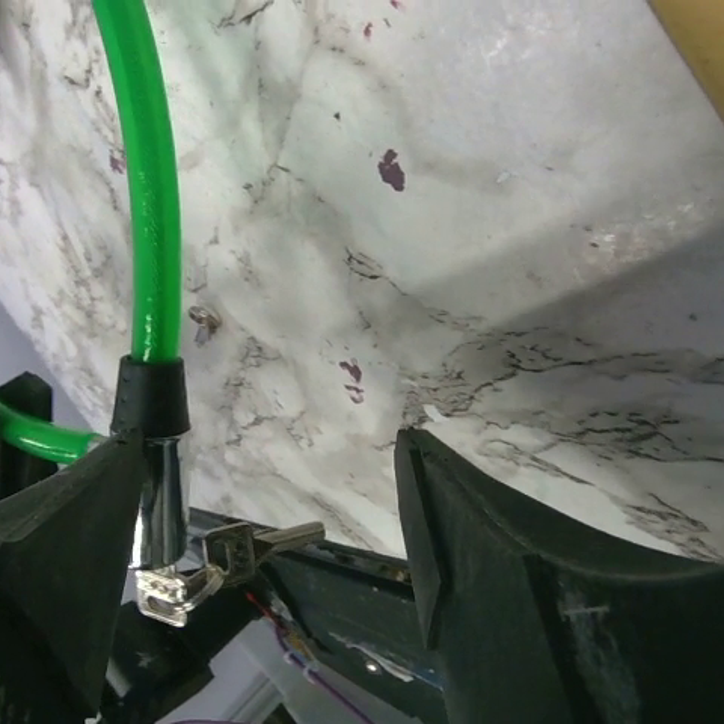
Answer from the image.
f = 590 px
How big is the gap between the gripper tips and the small silver key seen at <237, 549> (millimeters)?
Answer:
50 millimetres
